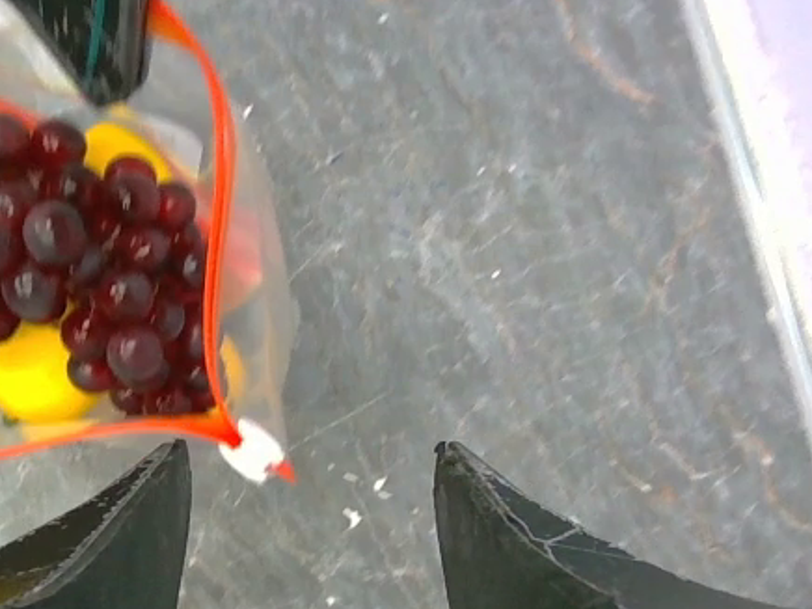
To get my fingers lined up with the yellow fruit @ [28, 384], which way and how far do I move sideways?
9.5 centimetres left.
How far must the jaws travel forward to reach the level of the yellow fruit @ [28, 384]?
6.8 centimetres.
